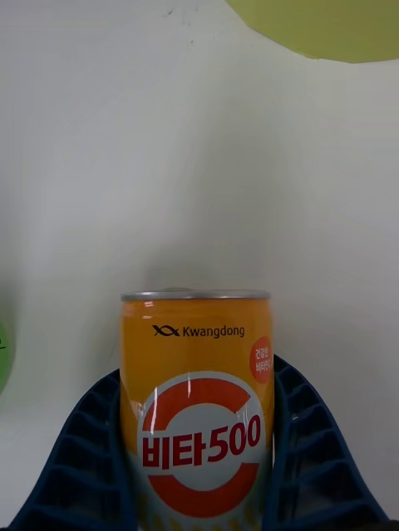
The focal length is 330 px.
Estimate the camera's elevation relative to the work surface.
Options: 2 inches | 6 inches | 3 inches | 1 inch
6 inches
